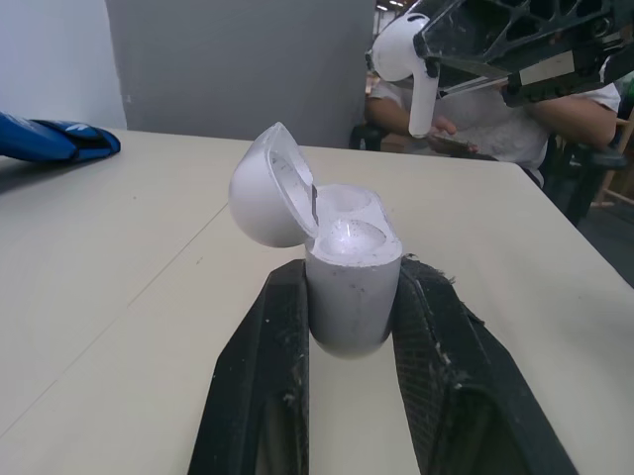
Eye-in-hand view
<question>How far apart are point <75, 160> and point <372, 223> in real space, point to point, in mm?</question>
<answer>537 mm</answer>
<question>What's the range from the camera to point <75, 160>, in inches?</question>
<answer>19.7 in</answer>
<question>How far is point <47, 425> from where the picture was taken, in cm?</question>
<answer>18.4 cm</answer>
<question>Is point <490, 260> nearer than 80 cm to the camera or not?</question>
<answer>yes</answer>
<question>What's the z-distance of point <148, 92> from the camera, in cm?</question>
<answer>80.4 cm</answer>
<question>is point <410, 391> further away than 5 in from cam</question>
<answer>no</answer>
